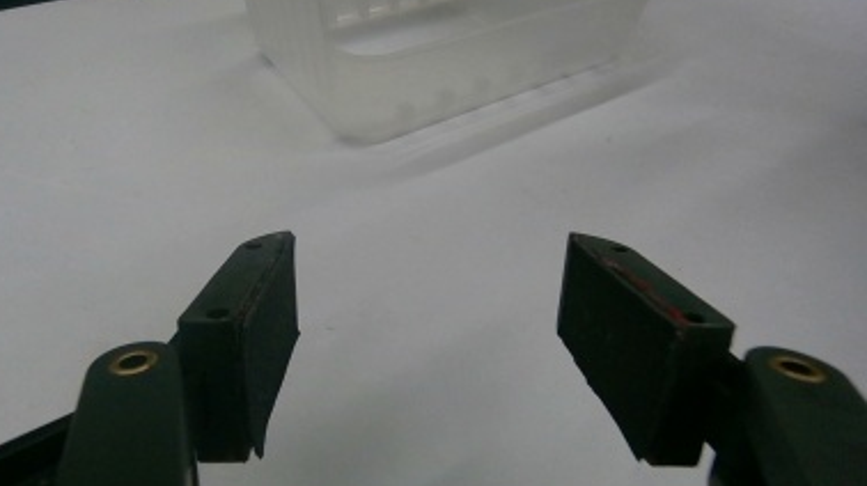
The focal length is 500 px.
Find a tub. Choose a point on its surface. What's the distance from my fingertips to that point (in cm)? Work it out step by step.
Where the fingertips would meet: at (423, 274), depth ≈ 11.4 cm
Tub: at (446, 46), depth ≈ 23.2 cm
Ahead = object depth − fingertip depth = 23.2 − 11.4 = 11.8 cm
Right of the fingertips ≈ 2.1 cm
Down from the fingertips ≈ -9.8 cm
Distance = √(ahead² + right² + down²) = √(11.8² + 2.1² + (-9.8)²) = 15.5 cm
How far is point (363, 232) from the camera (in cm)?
21.6
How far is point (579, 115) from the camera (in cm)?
28.3
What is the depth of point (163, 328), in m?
0.181
